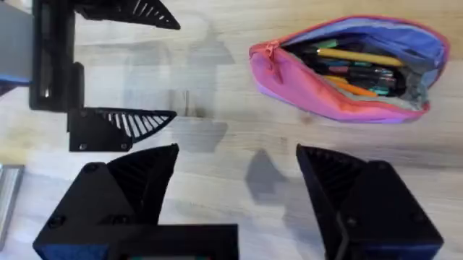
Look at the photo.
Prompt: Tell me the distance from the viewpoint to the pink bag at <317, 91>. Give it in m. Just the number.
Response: 0.303

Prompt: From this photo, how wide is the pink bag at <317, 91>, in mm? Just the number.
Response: 115

